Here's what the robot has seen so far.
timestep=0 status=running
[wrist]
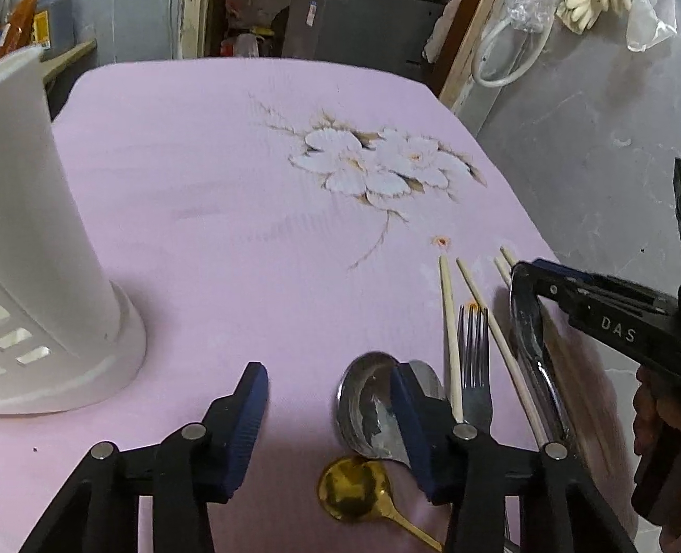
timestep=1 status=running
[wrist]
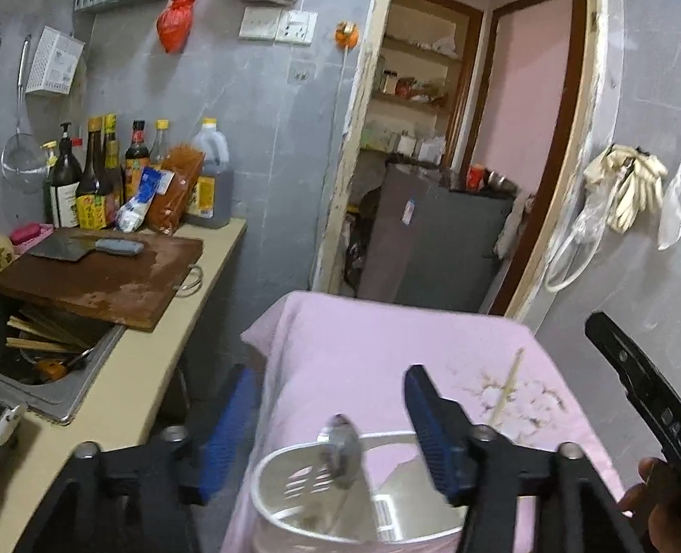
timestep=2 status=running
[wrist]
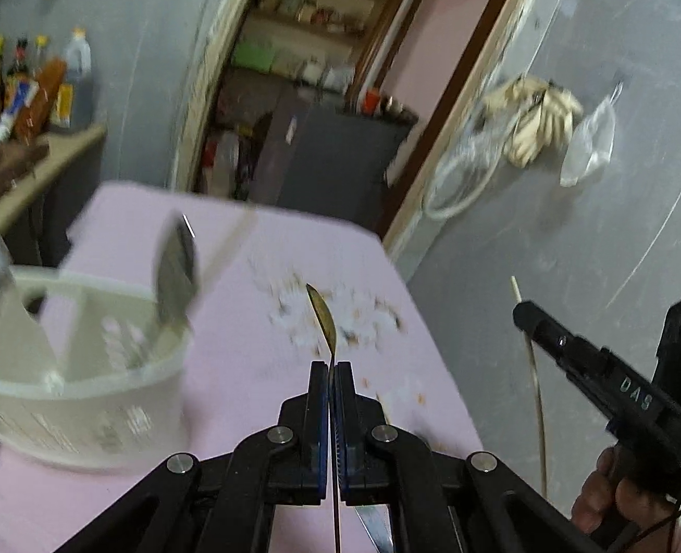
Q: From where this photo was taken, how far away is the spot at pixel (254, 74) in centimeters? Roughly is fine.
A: 161 centimetres
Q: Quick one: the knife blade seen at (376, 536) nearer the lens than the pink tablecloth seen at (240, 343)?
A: Yes
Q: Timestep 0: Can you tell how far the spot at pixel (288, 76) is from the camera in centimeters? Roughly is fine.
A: 32 centimetres
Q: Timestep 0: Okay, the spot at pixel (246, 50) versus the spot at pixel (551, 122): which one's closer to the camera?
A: The spot at pixel (551, 122)
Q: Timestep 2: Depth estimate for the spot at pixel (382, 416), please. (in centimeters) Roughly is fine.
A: 9 centimetres
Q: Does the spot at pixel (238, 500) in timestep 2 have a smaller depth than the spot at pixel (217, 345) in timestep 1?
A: Yes
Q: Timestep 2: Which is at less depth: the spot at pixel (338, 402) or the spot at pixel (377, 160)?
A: The spot at pixel (338, 402)
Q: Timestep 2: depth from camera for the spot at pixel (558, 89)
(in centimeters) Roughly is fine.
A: 58 centimetres
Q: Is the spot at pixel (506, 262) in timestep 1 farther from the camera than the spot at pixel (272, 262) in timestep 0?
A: Yes
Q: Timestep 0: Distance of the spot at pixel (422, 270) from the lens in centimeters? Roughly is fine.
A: 19 centimetres
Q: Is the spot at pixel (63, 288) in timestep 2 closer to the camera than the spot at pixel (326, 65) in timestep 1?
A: Yes
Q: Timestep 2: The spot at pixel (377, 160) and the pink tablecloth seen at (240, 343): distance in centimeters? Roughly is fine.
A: 115 centimetres
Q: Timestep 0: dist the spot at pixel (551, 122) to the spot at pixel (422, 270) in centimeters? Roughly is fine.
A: 74 centimetres
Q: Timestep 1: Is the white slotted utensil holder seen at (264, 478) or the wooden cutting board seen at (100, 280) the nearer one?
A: The white slotted utensil holder
